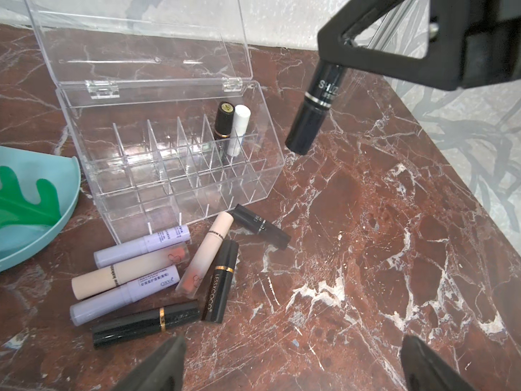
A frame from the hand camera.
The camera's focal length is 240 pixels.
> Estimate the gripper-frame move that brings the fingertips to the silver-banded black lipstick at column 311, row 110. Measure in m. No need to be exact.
0.01 to the right, 0.07 up and 0.12 forward
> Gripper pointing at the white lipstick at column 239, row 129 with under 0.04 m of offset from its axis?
Nope
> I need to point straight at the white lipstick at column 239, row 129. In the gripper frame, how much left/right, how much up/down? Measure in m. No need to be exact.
0.06 to the left and 0.04 up
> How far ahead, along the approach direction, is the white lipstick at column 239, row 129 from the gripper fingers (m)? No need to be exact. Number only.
0.25
